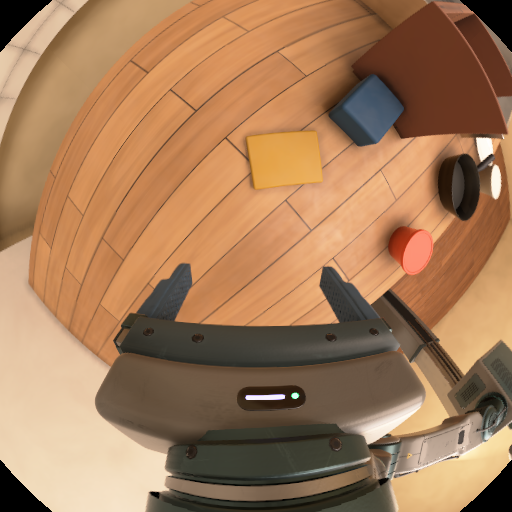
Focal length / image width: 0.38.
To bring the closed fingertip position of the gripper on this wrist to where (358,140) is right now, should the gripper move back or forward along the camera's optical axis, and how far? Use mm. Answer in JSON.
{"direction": "forward", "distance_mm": 119}

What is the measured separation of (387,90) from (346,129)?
120 mm

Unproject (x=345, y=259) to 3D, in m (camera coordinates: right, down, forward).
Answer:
(0.196, 0.008, 0.401)

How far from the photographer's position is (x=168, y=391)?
0.043m

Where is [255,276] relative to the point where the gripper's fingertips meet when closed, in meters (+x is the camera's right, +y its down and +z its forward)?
(-0.002, 0.026, 0.247)

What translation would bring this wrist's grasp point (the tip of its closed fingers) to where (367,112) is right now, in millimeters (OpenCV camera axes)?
(180, -250, 61)

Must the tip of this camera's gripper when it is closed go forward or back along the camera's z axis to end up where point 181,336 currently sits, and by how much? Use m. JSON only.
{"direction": "back", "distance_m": 0.097}

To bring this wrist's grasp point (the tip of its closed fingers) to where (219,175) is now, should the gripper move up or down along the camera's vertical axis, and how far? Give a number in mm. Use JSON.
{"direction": "up", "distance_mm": 161}

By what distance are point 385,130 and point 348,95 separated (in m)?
0.087

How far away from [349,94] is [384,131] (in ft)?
0.285

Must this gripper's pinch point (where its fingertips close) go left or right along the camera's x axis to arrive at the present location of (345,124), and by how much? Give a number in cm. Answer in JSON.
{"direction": "right", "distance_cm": 15.5}

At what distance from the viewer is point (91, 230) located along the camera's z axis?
1.163 ft

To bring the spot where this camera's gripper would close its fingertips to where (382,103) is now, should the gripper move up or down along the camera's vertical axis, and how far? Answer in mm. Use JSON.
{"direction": "up", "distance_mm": 276}

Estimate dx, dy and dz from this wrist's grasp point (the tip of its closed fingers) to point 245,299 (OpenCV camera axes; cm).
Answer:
(-2.4, 8.1, 26.9)

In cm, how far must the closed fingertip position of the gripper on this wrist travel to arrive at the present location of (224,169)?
24.3

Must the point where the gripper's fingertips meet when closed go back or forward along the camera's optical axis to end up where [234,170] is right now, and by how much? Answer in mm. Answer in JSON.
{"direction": "forward", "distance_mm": 164}

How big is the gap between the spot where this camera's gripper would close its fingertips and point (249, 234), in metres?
0.219

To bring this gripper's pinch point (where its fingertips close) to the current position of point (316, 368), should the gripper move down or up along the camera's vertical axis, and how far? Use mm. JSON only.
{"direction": "down", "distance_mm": 20}

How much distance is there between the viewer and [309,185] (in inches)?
13.39

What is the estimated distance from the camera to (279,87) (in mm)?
265
